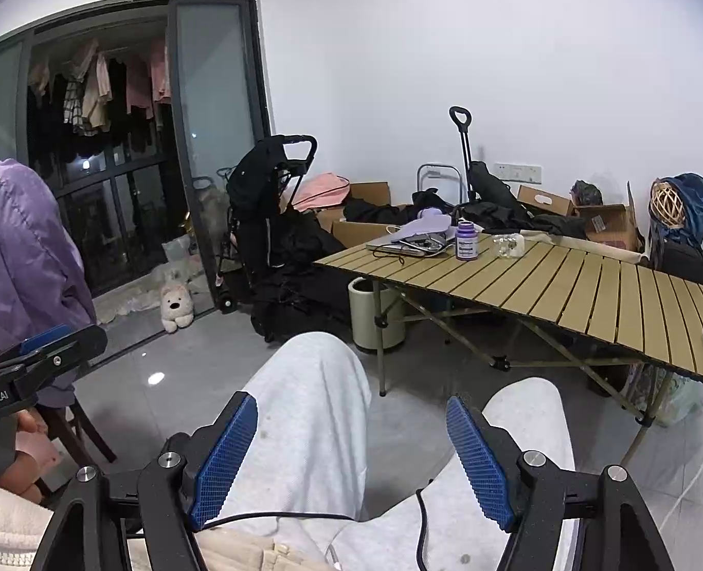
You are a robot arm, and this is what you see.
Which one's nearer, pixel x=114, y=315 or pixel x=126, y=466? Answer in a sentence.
Between pixel x=114, y=315 and pixel x=126, y=466, the lens is nearest to pixel x=126, y=466.
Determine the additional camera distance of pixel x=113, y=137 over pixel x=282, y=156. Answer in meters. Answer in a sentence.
Relative to pixel x=282, y=156, pixel x=113, y=137 is further back by 1.13 m.
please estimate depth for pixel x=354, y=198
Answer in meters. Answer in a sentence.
In camera coordinates, pixel x=354, y=198 has a depth of 2.12 m.
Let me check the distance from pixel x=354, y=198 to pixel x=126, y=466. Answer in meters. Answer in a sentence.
Pixel x=354, y=198 and pixel x=126, y=466 sit about 1.99 m from each other.
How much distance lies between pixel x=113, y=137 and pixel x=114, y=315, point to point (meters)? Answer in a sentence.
Going straight from pixel x=113, y=137 to pixel x=114, y=315 covers 1.86 m.
